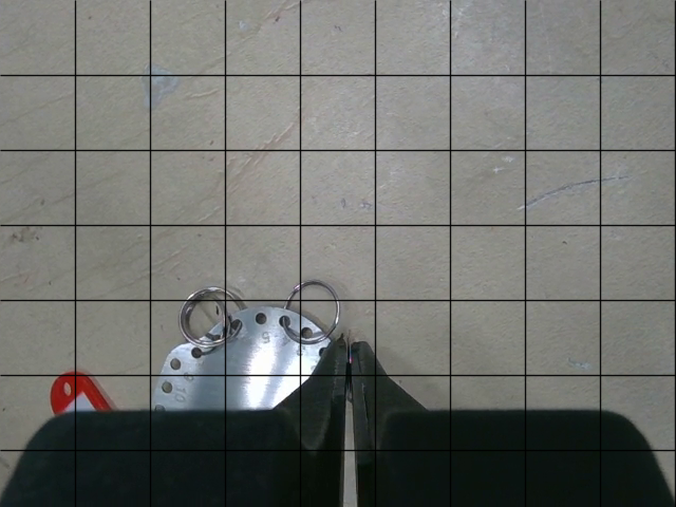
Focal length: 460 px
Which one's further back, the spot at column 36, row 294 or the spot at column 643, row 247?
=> The spot at column 36, row 294.
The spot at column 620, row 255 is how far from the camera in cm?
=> Approximately 14.6 cm.
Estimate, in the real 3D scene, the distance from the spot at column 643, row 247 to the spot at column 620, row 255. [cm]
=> Approximately 0.7 cm.
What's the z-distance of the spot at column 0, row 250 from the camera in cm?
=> Approximately 20.3 cm.
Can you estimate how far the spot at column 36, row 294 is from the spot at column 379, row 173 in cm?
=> Approximately 15.4 cm.
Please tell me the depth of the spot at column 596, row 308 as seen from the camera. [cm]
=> Approximately 14.7 cm.
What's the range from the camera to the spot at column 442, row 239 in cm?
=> Approximately 16.0 cm.
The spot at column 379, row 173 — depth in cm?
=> Approximately 16.5 cm.
